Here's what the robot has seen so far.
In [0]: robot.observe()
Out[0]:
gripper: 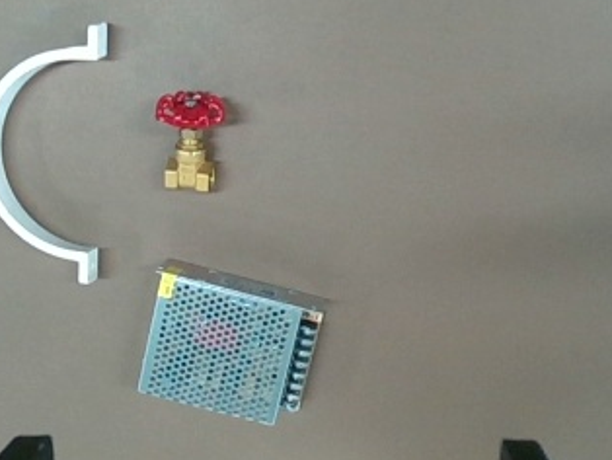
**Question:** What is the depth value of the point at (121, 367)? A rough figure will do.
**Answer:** 0.63 metres

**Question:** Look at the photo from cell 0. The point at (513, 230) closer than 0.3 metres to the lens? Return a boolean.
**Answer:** False

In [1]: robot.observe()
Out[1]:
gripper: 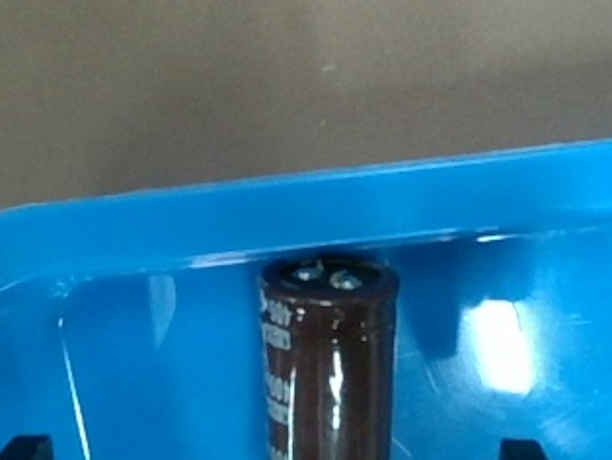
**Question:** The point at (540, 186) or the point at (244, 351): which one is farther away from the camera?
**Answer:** The point at (244, 351)

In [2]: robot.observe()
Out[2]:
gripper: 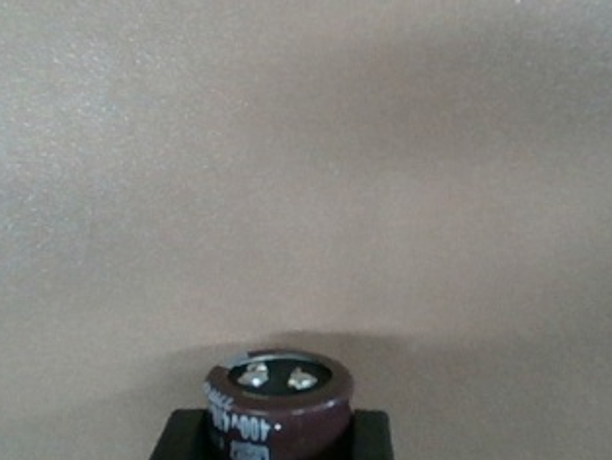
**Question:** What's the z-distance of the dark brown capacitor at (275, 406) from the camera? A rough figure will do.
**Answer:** 0.14 metres

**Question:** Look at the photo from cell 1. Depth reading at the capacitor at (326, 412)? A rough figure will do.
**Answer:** 0.16 metres

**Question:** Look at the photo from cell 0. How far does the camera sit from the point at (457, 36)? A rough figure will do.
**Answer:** 0.55 metres

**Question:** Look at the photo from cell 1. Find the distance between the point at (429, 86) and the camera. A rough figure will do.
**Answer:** 0.17 metres

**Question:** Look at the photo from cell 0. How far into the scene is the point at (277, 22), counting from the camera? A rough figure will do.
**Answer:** 0.56 metres

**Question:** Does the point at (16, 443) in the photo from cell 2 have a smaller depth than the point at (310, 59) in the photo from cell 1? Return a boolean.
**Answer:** False

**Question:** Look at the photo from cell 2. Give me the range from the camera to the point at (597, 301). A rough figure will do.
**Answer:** 0.18 metres

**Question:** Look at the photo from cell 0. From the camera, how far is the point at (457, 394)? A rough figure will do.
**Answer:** 0.61 metres

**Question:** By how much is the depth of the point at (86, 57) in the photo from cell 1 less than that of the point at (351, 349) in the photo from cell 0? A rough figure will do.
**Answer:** 0.44 metres

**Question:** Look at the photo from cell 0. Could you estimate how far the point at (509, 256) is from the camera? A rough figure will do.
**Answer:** 0.58 metres

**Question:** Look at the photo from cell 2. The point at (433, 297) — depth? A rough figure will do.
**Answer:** 0.18 metres

